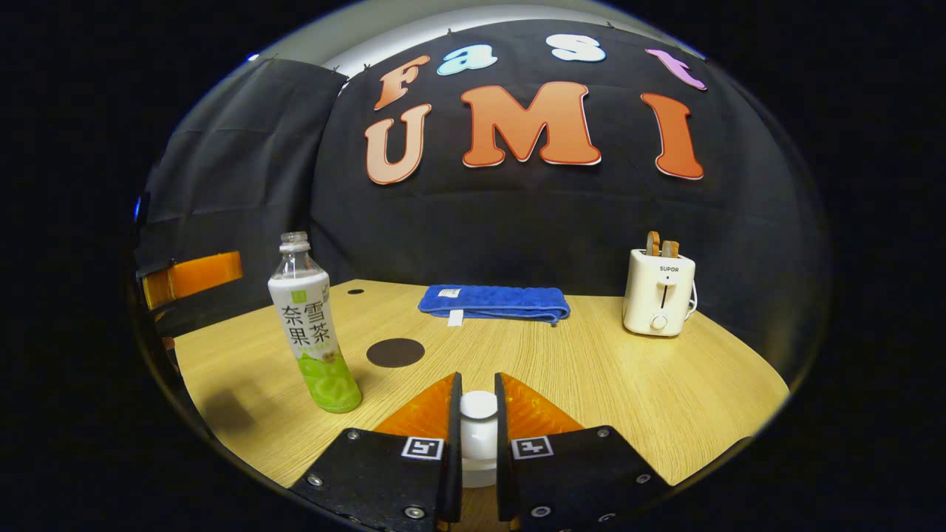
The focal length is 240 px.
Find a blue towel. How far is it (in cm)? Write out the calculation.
Position in the image: (488, 301)
Edges: (421, 301), (568, 306)
Size in the image = sqrt((568 - 421)^2 + (306 - 301)^2) = 147 px
Real size: about 37.2 cm
Distance = focal length * real size / size in the image = 240 * 37.2 / 147 = 60.7 cm
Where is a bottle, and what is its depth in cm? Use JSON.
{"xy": [300, 279], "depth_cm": 16.2}
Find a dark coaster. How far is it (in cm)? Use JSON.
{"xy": [399, 352], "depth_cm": 37.2}
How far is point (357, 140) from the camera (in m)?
0.76
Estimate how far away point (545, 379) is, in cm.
29.0
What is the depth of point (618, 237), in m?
0.56
